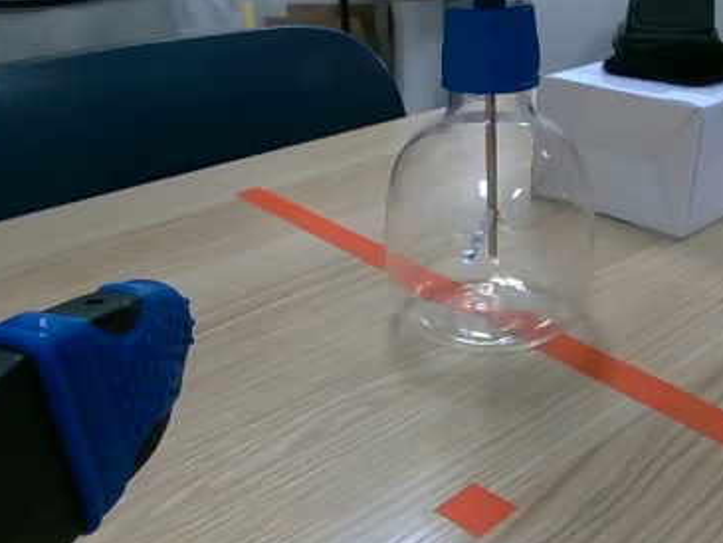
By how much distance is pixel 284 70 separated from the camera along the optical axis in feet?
2.251

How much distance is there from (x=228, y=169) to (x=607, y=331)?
337 mm

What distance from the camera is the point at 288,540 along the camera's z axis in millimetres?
247

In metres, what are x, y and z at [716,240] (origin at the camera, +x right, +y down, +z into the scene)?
(0.204, -0.018, 0.434)

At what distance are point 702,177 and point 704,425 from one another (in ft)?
0.613

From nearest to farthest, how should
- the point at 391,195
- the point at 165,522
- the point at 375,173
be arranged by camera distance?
the point at 165,522, the point at 391,195, the point at 375,173

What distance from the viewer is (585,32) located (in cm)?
256.8

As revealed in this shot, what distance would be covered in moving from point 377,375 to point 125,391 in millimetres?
237

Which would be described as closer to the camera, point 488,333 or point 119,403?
point 119,403

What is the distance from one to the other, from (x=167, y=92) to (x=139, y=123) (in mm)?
36

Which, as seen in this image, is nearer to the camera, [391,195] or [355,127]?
[391,195]

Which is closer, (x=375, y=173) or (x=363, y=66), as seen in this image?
(x=375, y=173)

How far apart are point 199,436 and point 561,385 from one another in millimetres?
146

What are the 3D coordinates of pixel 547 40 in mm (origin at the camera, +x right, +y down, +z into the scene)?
(625, -769, 2614)

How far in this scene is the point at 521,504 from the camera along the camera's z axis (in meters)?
0.253

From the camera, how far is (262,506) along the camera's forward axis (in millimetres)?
262

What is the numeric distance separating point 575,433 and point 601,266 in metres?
0.151

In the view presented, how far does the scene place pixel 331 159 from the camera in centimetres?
60.3

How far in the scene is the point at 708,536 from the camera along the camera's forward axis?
23.4cm

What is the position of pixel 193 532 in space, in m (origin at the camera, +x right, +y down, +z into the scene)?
(-0.055, 0.085, 0.253)

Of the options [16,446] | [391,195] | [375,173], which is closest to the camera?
[16,446]

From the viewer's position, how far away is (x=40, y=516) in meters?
0.084

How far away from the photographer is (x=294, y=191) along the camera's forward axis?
0.542m
